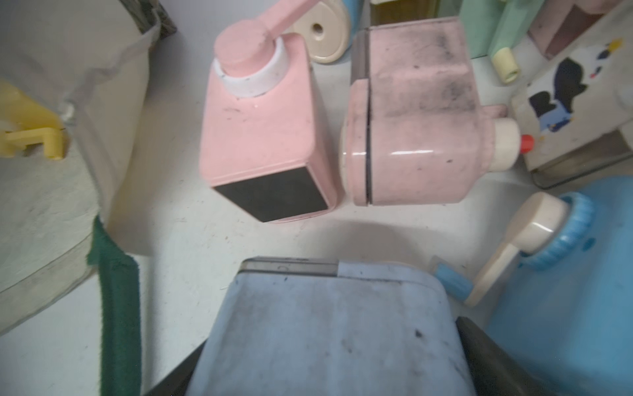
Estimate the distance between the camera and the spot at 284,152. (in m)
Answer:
0.095
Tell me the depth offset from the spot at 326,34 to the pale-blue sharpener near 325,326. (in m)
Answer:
-0.107
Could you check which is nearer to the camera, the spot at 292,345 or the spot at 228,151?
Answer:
spot at 292,345
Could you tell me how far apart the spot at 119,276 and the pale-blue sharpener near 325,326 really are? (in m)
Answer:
0.145
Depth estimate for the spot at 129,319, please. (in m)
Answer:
0.130
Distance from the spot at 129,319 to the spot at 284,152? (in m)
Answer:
0.133
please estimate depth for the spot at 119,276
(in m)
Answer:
0.136
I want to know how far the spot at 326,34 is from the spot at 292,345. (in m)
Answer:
0.192
